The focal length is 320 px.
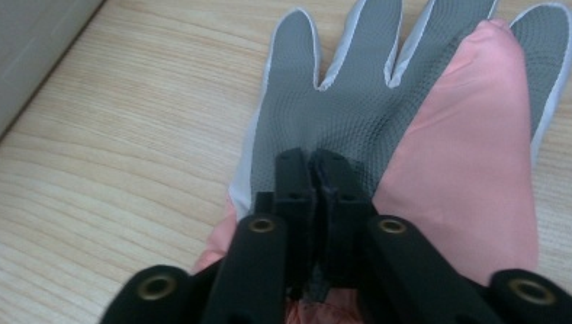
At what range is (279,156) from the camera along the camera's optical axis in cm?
9.8

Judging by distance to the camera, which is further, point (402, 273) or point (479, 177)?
point (479, 177)

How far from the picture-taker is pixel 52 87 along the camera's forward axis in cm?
18.4

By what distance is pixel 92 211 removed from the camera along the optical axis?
0.147 metres

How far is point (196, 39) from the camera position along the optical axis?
18.4 cm

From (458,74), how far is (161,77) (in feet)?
0.481

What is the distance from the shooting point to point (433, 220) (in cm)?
9.1

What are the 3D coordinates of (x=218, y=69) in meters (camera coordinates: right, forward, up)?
(-0.037, 0.172, 0.051)

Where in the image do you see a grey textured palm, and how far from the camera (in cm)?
[354, 115], 11.0 cm

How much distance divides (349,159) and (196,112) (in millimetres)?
92

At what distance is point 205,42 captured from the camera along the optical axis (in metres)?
0.182

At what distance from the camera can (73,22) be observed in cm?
19.2

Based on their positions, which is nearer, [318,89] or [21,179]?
[318,89]

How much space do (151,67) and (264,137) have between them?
4.28 inches

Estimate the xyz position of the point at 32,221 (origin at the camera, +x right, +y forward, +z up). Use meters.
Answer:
(-0.124, 0.149, -0.029)

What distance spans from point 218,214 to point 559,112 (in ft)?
0.499

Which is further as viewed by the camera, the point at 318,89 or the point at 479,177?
the point at 318,89

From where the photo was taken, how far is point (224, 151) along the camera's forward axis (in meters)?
0.150
